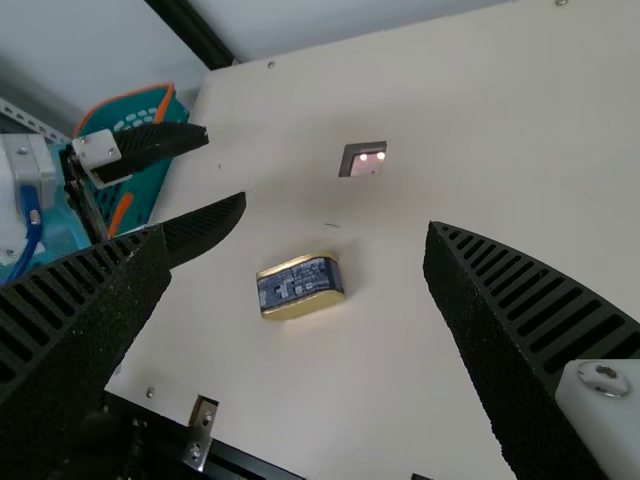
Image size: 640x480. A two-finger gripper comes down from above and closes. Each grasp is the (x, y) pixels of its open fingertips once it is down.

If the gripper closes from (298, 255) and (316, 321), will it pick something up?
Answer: Yes

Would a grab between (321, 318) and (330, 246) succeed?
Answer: Yes

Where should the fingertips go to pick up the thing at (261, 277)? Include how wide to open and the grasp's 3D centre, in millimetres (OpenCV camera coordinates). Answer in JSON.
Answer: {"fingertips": [[313, 250], [319, 321]], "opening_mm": 87, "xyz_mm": [-5, 52, 451]}

